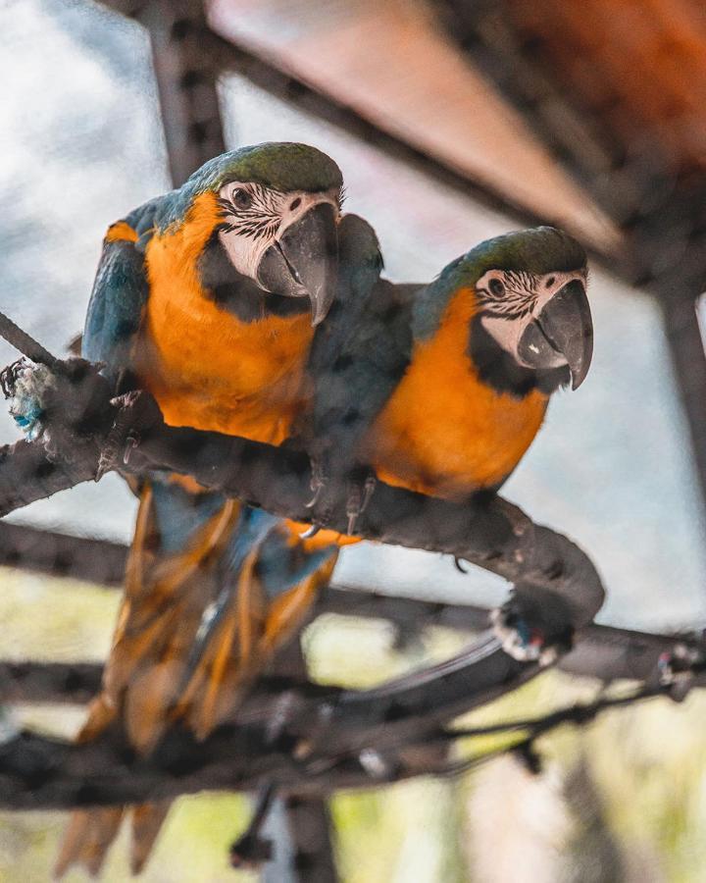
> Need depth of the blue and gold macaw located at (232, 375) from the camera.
It's about 1.361 metres away.
